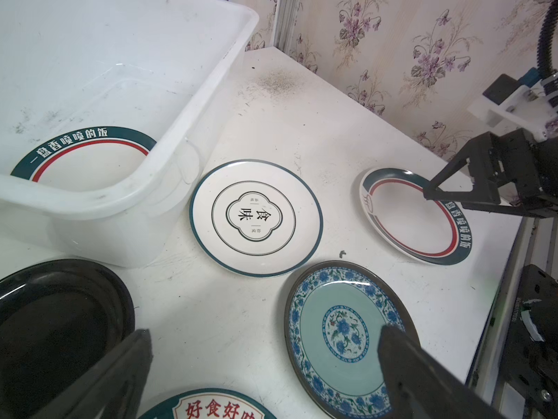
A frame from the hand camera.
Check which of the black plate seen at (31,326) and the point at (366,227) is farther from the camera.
The point at (366,227).
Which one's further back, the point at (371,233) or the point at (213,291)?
The point at (371,233).
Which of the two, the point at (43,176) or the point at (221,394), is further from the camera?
The point at (43,176).
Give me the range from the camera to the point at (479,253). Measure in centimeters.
Around 38.9 centimetres.
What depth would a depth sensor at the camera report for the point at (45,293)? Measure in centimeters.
Around 21.6 centimetres.
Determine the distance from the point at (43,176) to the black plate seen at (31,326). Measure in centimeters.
Around 17.5 centimetres.
